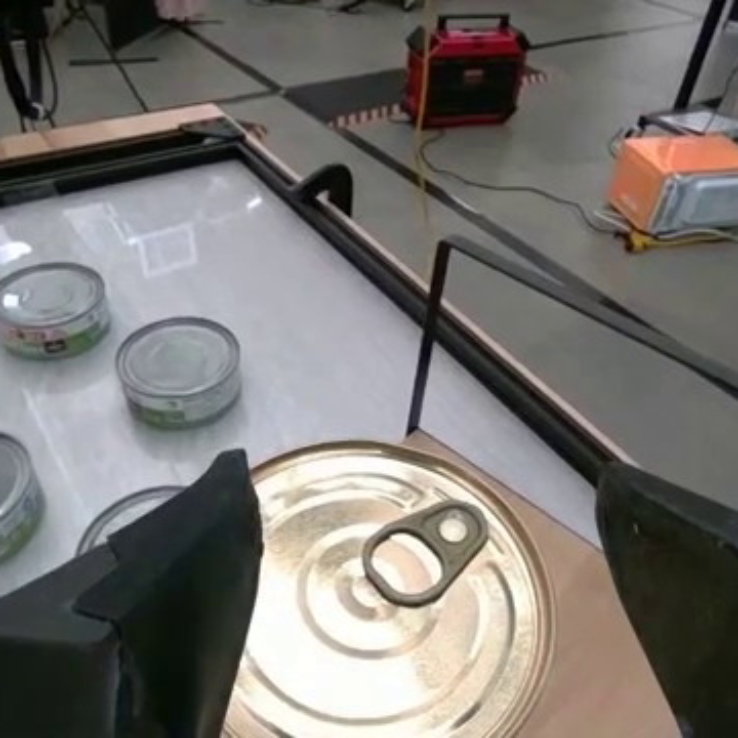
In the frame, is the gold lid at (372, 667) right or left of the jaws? left
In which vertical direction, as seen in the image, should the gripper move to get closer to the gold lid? down
